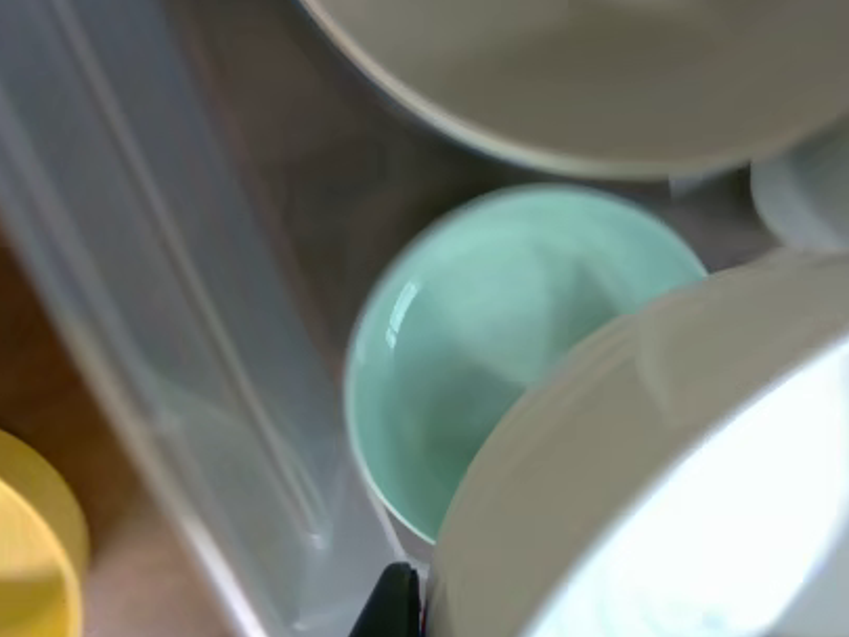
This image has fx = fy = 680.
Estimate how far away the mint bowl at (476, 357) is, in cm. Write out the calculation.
Actual span ~ 11.9 cm
Edges: (358, 455), (619, 200)
Span in the image = sqrt((619 - 358)**2 + (455 - 200)**2) = 365 px
Depth = focal length * actual span / span in the image = 680 * 11.9 / 365 = 22.2 cm
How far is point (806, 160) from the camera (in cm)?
21.1
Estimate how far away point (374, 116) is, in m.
0.234
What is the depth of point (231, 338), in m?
0.246
